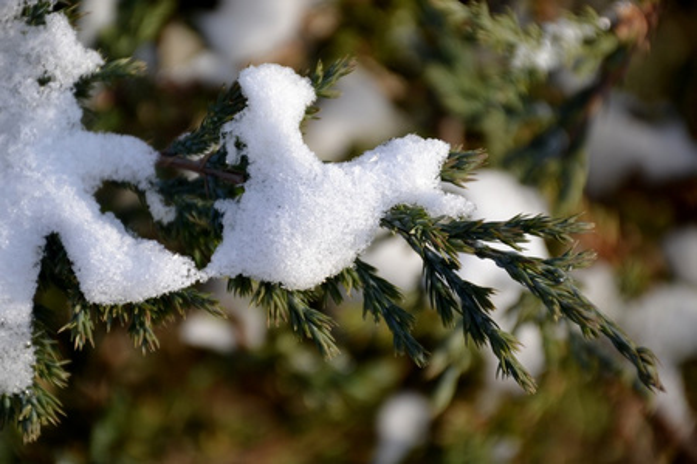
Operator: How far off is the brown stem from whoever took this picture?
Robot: 280 millimetres.
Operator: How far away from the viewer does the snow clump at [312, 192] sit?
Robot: 263 millimetres.
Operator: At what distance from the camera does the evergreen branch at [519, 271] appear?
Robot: 254 millimetres.
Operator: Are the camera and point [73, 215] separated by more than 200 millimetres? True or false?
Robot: True.
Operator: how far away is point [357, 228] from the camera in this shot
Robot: 262 millimetres.
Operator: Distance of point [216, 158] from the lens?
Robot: 279 millimetres.
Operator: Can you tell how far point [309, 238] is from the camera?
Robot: 260 millimetres.
